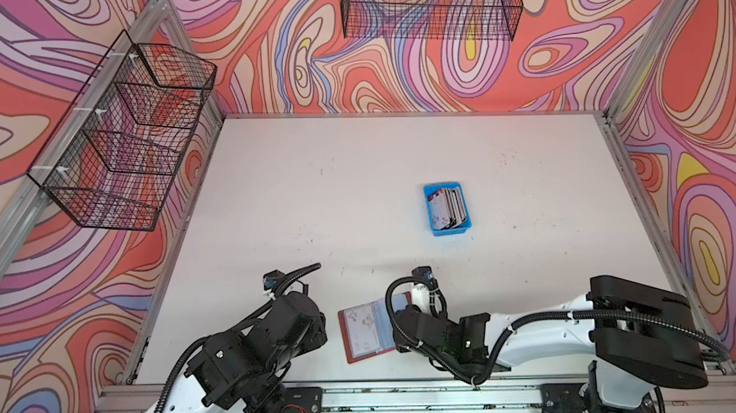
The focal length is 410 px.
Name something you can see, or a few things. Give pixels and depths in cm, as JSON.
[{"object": "red leather card holder", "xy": [367, 331], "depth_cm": 82.7}, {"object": "blue plastic tray", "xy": [448, 208], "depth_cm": 98.4}, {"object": "stack of cards in tray", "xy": [448, 211], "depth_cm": 97.6}]
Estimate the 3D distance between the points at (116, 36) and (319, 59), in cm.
47.8
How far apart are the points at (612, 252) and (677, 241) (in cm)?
18.3
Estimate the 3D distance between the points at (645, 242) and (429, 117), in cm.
66.1
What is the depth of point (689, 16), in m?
0.968
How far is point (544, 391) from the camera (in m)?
0.761
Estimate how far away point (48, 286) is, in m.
0.657
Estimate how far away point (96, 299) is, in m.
0.766
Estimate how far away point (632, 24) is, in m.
1.072
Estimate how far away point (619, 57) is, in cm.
114.9
